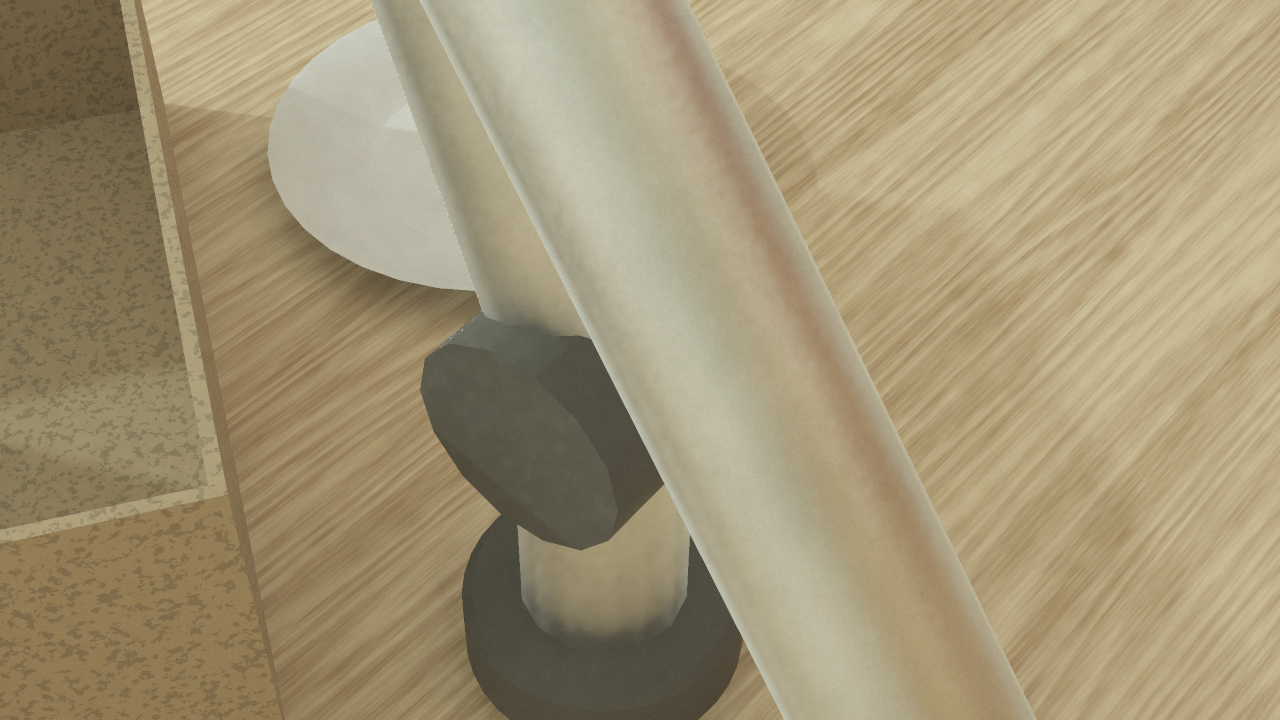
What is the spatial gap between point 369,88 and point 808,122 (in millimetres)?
219

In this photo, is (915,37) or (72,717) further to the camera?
(915,37)

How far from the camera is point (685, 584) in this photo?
0.69 m

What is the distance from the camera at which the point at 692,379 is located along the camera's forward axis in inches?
18.64

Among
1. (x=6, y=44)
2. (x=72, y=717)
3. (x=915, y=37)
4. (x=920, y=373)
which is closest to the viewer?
(x=72, y=717)

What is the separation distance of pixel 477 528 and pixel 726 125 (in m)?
0.32

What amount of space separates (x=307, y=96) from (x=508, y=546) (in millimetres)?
306

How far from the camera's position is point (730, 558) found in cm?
49.0

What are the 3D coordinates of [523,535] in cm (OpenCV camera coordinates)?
(-4.1, 6.2, 65.8)

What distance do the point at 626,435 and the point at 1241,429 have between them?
0.35 m

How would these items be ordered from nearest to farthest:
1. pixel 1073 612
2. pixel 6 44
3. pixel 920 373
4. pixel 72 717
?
pixel 72 717, pixel 1073 612, pixel 920 373, pixel 6 44

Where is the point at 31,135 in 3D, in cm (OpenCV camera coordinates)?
(-29.7, -11.0, 91.5)

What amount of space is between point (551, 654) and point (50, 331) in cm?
29.8

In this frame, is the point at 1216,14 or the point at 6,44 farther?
the point at 1216,14

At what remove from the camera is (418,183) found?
0.89 metres

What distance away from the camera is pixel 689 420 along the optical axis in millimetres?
477

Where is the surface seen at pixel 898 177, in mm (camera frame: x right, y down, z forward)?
(125, -88, 906)

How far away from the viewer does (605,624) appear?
2.181ft

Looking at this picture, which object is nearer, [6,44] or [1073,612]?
[1073,612]

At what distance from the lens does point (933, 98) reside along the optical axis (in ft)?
3.11

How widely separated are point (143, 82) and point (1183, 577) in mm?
445

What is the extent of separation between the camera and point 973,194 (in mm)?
899

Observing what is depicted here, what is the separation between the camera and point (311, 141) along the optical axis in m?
0.90
